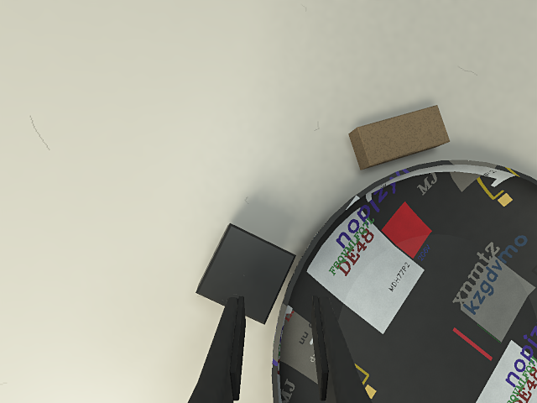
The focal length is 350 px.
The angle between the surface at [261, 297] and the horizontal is 0 degrees.
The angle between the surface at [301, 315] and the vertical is 60 degrees.
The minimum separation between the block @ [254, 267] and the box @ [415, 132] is 7.5 centimetres.
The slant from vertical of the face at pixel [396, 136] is 90 degrees.
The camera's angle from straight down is 11 degrees.
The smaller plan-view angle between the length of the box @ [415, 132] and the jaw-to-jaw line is 17 degrees.
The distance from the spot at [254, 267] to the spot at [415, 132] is 13.7 centimetres.
